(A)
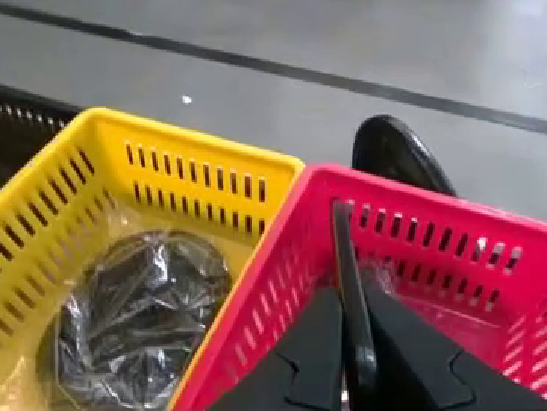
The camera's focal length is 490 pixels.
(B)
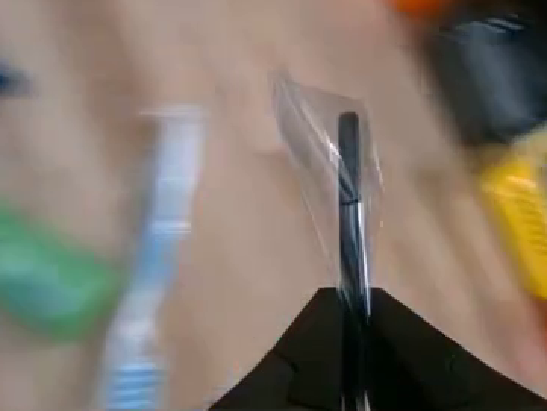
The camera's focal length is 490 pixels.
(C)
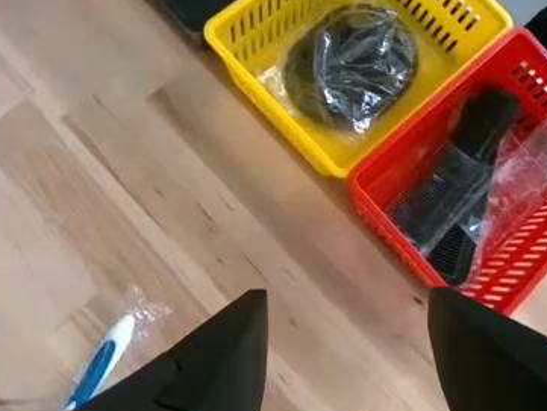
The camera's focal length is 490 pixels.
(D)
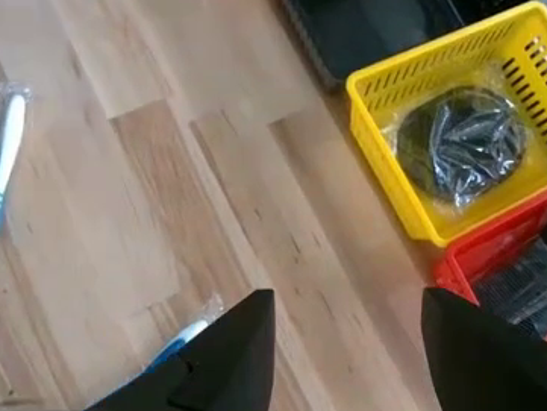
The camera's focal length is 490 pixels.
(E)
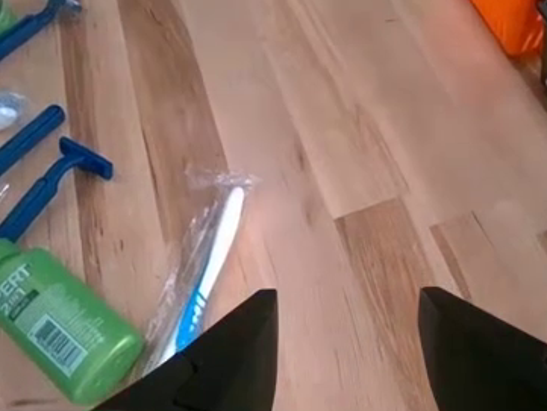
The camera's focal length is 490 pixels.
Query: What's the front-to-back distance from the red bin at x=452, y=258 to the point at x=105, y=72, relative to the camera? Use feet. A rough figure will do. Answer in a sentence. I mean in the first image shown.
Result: The extra depth of the point at x=105, y=72 over the red bin at x=452, y=258 is 6ft.
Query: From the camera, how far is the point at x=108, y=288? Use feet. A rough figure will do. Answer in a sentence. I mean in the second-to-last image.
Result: In camera coordinates, the point at x=108, y=288 has a depth of 1ft.
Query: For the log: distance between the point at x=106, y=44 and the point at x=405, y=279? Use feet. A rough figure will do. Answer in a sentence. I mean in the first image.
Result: The 3D distance between the point at x=106, y=44 and the point at x=405, y=279 comes to 7ft.
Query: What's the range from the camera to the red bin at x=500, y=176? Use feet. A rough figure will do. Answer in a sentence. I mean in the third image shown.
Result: The range from the camera to the red bin at x=500, y=176 is 1ft.
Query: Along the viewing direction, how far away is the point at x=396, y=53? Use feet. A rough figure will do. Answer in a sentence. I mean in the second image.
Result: The point at x=396, y=53 has a depth from the camera of 1ft.
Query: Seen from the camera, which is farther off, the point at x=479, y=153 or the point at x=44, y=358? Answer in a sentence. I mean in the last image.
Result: Of the point at x=479, y=153 and the point at x=44, y=358, the more remote from the camera is the point at x=479, y=153.
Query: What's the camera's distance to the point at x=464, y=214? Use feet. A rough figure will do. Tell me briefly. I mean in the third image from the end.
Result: From the lens, the point at x=464, y=214 is about 1ft away.
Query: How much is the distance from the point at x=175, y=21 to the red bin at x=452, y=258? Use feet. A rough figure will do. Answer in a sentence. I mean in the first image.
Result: The distance of the point at x=175, y=21 from the red bin at x=452, y=258 is about 7ft.
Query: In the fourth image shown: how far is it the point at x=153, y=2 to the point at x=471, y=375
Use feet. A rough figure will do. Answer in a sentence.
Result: From the point at x=153, y=2 to the point at x=471, y=375 it is 1ft.
